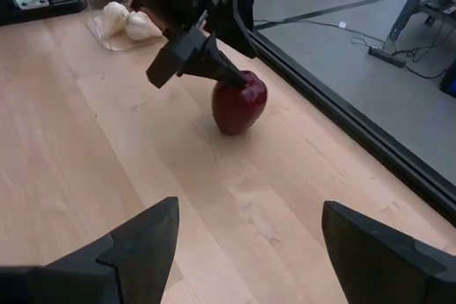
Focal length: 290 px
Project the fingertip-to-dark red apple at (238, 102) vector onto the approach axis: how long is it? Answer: 25.2 cm
